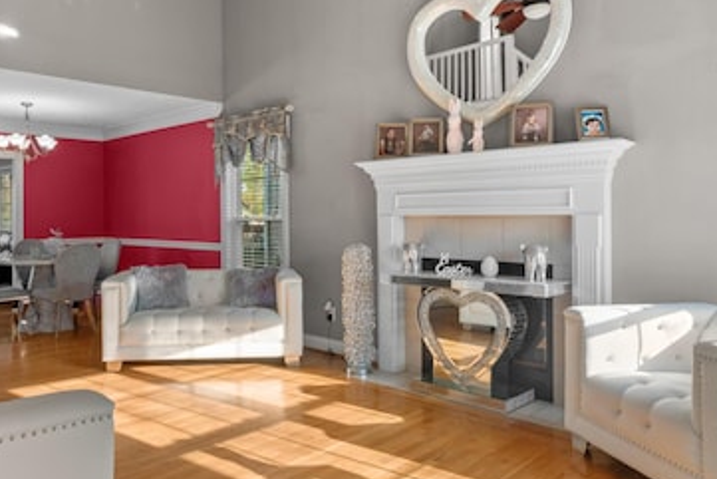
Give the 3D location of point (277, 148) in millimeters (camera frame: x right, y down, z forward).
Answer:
(-781, -866, 5652)

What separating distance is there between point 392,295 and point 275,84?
2.38 meters

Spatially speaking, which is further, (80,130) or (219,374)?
(80,130)

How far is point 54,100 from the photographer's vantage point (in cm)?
619

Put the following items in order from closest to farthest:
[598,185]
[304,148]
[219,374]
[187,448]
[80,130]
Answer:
[187,448] → [598,185] → [219,374] → [304,148] → [80,130]

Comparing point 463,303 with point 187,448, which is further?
point 463,303

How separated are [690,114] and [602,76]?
539 millimetres

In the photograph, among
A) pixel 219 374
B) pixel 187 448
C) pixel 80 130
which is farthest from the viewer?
pixel 80 130

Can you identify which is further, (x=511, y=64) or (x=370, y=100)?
(x=370, y=100)

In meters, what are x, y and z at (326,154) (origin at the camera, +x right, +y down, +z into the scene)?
(-0.29, -0.75, 5.29)

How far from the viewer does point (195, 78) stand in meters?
6.02

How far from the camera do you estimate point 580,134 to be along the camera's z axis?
375 cm

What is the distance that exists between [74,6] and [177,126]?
210cm

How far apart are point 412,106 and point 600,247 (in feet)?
5.75

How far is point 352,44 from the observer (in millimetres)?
5059

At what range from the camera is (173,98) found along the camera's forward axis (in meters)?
5.99

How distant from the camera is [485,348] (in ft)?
13.0

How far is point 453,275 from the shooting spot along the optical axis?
14.2 ft

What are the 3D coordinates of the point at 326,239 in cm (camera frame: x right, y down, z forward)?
(-30, 0, 537)

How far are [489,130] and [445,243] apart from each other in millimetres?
890

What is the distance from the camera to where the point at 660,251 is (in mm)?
3609

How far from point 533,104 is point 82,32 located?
3857 mm

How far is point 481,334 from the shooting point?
401 centimetres
